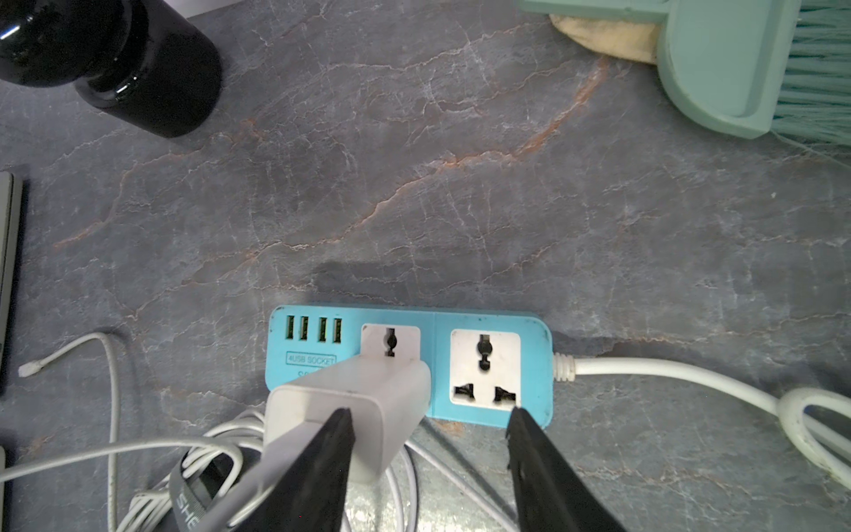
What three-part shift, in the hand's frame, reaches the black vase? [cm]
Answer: Left 20.0 cm, up 11.0 cm, forward 17.7 cm.
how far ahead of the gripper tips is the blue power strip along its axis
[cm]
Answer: 7.1 cm.
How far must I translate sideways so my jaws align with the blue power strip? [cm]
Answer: Left 6.4 cm.
